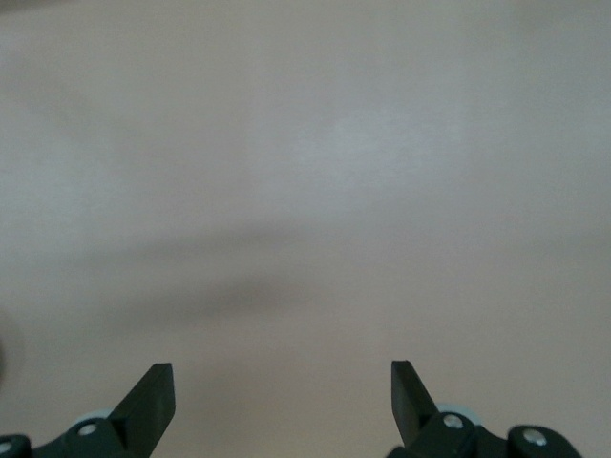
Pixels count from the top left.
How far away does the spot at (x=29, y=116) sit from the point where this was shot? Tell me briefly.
Looking through the camera, the spot at (x=29, y=116) is about 22.1 in away.
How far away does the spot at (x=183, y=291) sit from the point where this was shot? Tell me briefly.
Looking through the camera, the spot at (x=183, y=291) is about 23.5 in away.
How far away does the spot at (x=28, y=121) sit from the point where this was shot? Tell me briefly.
Looking through the camera, the spot at (x=28, y=121) is about 22.1 in away.
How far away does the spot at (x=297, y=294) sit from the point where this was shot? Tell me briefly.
Looking through the camera, the spot at (x=297, y=294) is about 23.5 in away.
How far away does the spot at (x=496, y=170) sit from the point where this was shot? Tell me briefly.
Looking through the camera, the spot at (x=496, y=170) is about 22.7 in away.
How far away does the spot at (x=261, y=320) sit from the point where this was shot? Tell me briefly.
Looking through the camera, the spot at (x=261, y=320) is about 23.7 in away.
